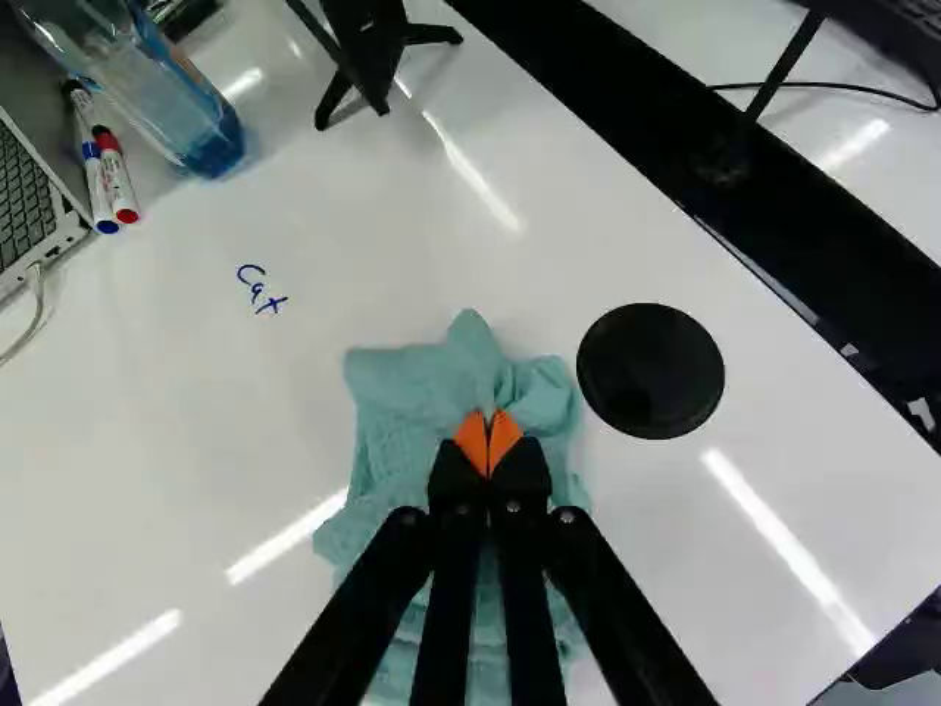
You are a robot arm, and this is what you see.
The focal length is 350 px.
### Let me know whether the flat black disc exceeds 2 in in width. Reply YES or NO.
YES

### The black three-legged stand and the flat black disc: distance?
10.9 in

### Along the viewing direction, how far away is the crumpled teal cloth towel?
7.9 in

